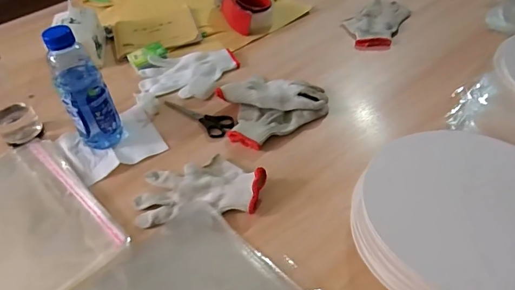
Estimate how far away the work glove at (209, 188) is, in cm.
59.8
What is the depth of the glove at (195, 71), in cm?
81.6
